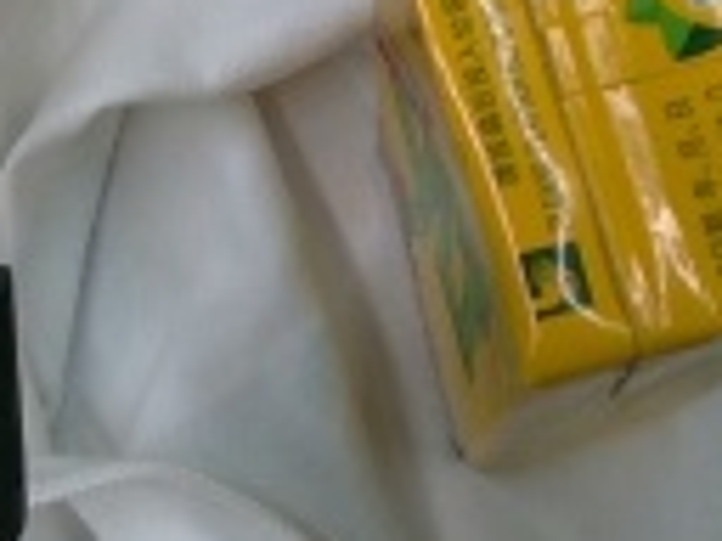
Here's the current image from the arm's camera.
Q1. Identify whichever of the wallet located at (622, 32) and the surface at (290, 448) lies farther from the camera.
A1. I don't see the wallet anywhere in the frame.

Q2. The carton located at (617, 98) is how far from the camera, in cm?
A2. 12.3 cm

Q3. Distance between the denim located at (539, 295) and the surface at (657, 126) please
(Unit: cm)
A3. The camera can't see the denim from here.

